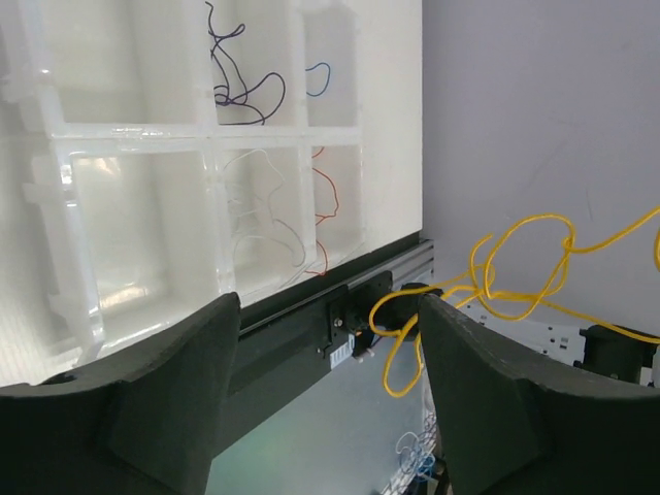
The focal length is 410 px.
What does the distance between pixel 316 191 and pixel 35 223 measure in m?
0.341

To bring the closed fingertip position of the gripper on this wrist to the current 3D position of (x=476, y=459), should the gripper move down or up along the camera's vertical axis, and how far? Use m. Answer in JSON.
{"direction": "down", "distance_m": 0.028}

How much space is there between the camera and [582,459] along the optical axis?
5.6 cm

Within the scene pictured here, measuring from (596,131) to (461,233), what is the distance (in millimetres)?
315

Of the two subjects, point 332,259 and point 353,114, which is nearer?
point 353,114

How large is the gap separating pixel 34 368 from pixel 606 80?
0.888 metres

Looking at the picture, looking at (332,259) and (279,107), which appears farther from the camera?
(332,259)

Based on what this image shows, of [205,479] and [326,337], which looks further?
[326,337]

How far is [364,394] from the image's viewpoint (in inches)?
29.98

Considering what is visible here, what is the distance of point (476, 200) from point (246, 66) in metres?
0.585

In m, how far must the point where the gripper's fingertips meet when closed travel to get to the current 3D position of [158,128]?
0.233

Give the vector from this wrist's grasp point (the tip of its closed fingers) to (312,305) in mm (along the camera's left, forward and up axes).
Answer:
(28, 455, -60)

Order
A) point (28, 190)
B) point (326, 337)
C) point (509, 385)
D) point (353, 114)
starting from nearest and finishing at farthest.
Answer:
point (509, 385) → point (28, 190) → point (353, 114) → point (326, 337)

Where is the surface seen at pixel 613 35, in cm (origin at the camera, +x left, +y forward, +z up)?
(-46.7, 66.6, 36.3)

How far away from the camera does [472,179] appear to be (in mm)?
856

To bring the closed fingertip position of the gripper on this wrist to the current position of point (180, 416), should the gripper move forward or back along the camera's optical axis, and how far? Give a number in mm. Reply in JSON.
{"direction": "back", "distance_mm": 60}

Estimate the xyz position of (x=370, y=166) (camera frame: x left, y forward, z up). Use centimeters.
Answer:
(-6.5, 69.1, 14.9)

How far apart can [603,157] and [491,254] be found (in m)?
0.266

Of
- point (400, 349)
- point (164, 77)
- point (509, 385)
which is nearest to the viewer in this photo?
point (509, 385)

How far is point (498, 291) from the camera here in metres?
0.885

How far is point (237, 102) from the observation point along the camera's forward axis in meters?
0.450

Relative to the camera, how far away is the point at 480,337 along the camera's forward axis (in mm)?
98

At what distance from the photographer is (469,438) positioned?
9.2 cm

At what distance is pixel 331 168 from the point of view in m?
0.559

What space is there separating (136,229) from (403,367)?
669mm

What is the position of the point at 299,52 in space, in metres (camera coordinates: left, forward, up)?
(0.034, 0.416, 0.208)

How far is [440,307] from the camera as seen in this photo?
0.124m
